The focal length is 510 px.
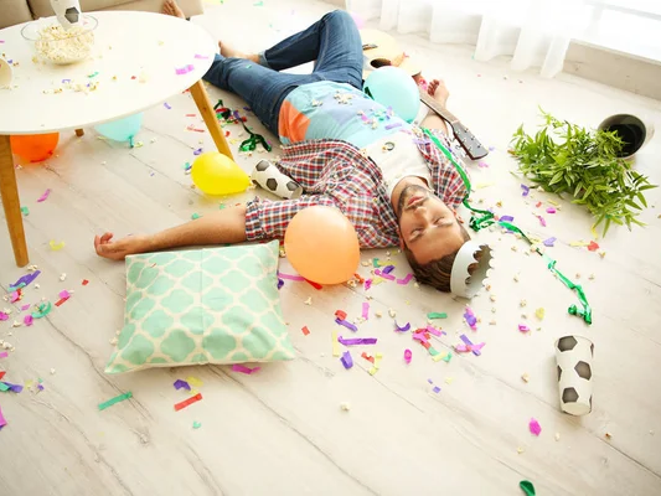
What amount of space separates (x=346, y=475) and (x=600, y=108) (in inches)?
73.6

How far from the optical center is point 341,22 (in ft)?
6.65

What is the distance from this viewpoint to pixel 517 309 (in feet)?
4.62

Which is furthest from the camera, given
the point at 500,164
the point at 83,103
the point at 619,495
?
the point at 500,164

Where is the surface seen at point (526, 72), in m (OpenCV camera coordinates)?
(0.90, -0.81, 2.38)

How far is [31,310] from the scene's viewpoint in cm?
135

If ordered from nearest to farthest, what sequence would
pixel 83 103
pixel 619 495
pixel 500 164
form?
1. pixel 619 495
2. pixel 83 103
3. pixel 500 164

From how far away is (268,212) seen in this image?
1473 millimetres

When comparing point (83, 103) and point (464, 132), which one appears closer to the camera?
point (83, 103)

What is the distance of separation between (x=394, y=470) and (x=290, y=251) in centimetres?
58

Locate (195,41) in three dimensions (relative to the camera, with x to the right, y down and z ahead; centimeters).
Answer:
(-43, -66, 161)

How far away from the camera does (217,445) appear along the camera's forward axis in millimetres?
1113

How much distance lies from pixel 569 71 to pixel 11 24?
240cm

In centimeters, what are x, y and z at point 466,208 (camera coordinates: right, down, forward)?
(45, -13, 168)

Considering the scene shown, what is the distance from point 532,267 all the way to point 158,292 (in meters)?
1.06

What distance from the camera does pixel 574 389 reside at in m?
1.16

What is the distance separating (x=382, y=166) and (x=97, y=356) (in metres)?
0.95

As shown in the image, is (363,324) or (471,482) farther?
(363,324)

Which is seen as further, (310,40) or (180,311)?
(310,40)

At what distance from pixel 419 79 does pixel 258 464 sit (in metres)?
1.66

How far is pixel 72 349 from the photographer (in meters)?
1.27

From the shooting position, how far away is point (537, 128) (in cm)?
204

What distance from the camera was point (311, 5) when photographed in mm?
2906
